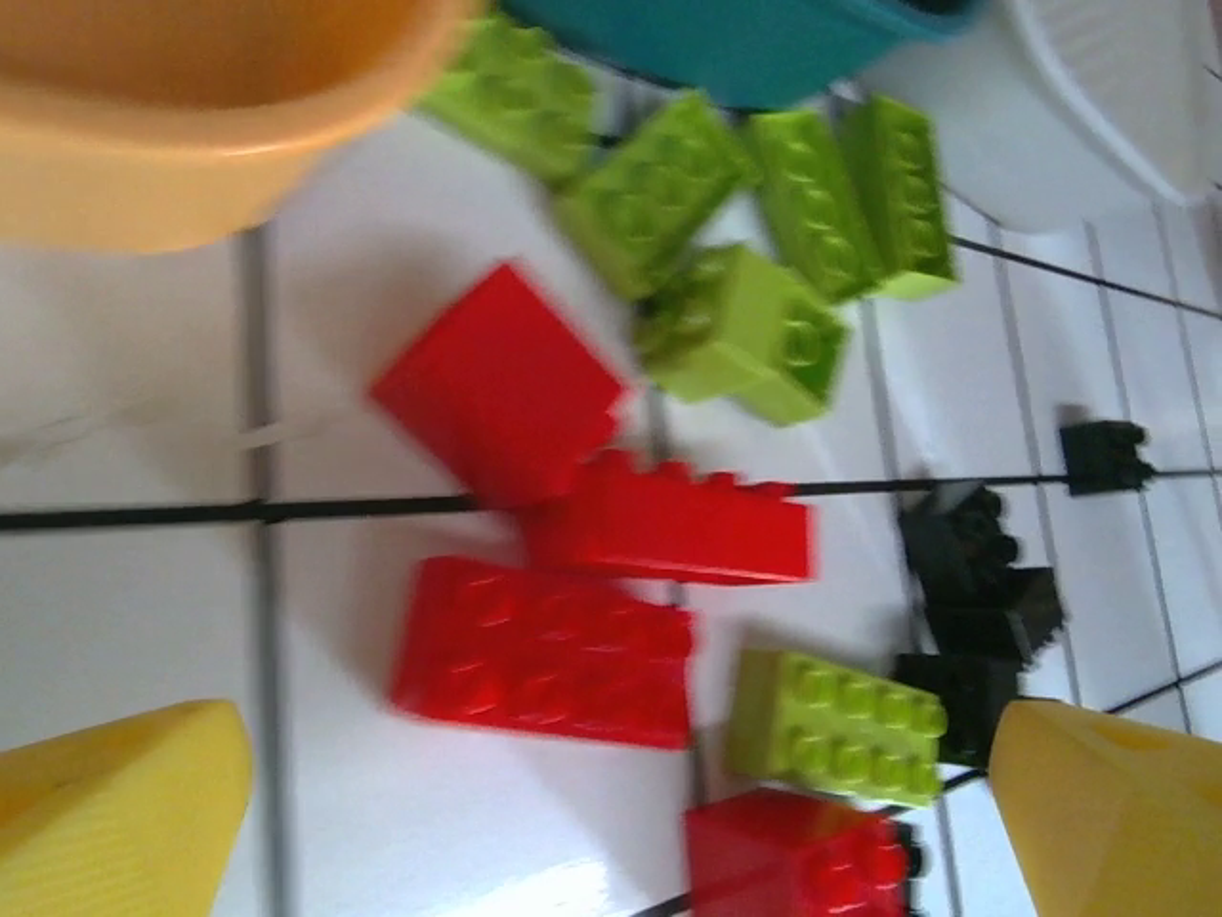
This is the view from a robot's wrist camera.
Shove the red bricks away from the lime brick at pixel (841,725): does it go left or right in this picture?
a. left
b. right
a
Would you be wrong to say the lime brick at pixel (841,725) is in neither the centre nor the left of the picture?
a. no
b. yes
a
